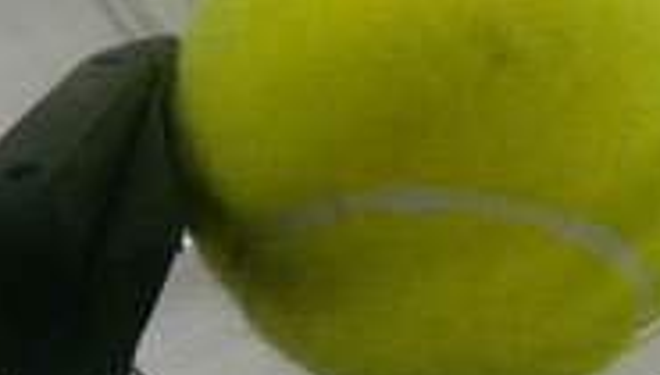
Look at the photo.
Input: How far away does the spot at (447, 326) sit from the point where this was shot? Reply in plain English.
Output: Depth: 8.8 cm.
Input: At which pixel can you see the tennis ball, and how far away, in cm?
Output: (454, 119), 8.3 cm
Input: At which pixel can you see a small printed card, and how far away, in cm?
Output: I can't see the small printed card here.
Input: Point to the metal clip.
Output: I don't see the metal clip anywhere in the frame.
